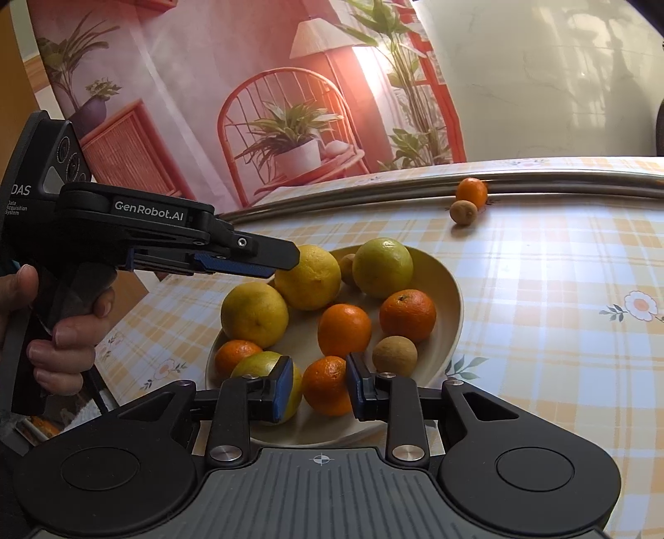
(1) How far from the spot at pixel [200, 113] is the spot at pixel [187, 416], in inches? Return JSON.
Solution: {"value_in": 32.5}
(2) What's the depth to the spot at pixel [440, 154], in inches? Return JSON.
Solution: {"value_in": 40.9}
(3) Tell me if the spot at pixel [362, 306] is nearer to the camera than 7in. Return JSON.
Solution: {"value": false}
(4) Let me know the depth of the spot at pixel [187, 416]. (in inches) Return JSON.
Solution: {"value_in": 2.9}
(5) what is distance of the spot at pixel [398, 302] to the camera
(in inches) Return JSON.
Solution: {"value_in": 7.6}
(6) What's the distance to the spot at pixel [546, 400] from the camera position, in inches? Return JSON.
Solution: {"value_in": 5.0}
